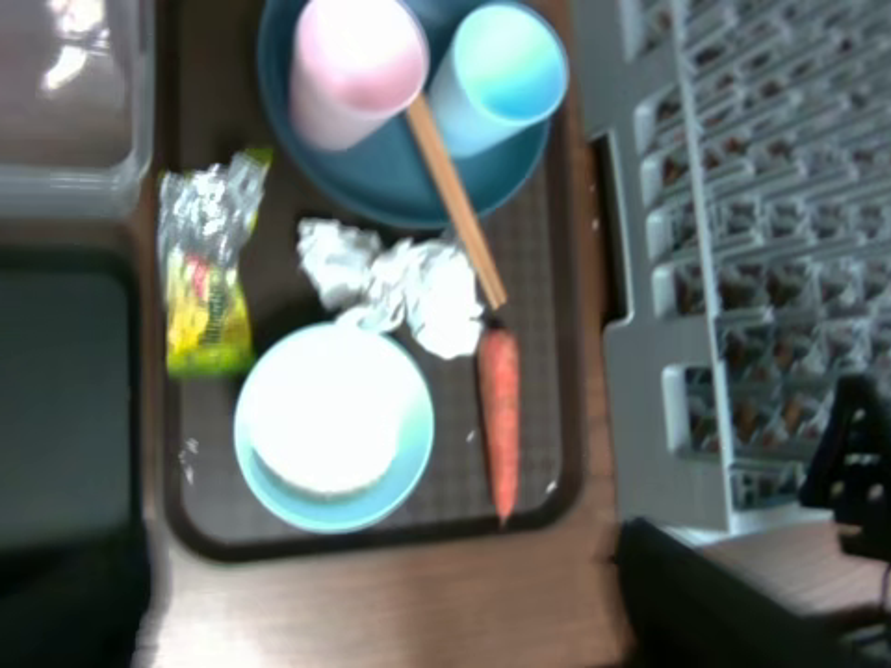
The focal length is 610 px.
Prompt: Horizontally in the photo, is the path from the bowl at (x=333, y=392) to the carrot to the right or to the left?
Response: Right.

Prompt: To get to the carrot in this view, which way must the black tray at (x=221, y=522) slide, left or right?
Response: Right.

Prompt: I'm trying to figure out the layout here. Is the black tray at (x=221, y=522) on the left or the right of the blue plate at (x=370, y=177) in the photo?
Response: Left.

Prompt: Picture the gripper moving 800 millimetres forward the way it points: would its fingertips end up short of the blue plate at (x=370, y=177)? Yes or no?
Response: No.

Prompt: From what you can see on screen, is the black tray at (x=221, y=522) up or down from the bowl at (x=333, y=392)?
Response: Down.

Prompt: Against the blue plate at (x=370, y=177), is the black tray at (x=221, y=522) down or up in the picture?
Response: Down.

